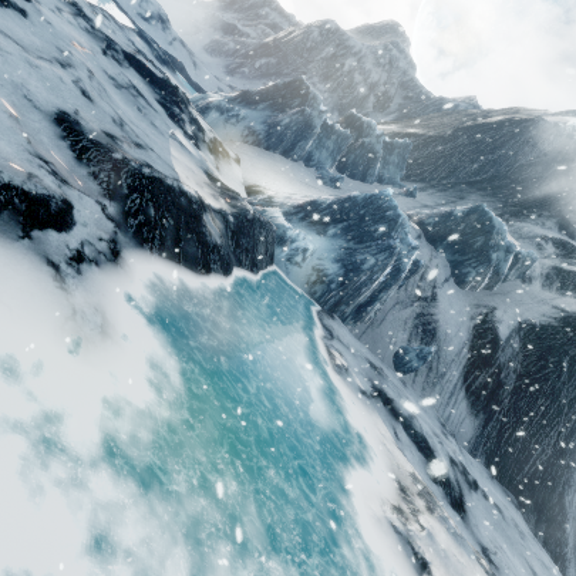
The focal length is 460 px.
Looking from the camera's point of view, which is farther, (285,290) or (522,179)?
(522,179)

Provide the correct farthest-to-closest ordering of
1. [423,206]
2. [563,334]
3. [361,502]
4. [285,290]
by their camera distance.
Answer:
[423,206] > [563,334] > [285,290] > [361,502]

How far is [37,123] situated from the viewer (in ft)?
29.0

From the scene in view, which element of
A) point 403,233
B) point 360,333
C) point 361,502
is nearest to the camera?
point 361,502

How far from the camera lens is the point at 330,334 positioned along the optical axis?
1898 centimetres

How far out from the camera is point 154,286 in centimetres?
938

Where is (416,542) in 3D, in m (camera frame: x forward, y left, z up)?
(11.72, -2.76, -5.65)

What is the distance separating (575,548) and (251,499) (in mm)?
26605

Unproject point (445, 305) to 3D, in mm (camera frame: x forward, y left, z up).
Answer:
(27435, -8630, -732)

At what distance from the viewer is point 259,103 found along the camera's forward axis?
3287 cm

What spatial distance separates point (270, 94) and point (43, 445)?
32.9 m

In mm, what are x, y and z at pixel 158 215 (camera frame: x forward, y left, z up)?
(10370, 3096, 1738)

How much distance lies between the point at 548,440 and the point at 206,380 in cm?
2467

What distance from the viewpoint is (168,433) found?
7.03 meters

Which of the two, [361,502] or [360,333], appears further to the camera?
[360,333]

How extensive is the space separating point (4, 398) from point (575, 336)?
31.5 meters

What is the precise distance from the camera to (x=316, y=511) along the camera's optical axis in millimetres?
9424

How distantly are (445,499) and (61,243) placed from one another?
48.8 feet

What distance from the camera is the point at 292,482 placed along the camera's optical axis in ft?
30.7

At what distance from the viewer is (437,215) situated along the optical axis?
30255 millimetres

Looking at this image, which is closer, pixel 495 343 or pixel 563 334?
pixel 495 343

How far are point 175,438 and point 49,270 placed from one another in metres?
3.18

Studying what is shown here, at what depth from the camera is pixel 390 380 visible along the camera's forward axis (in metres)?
20.3
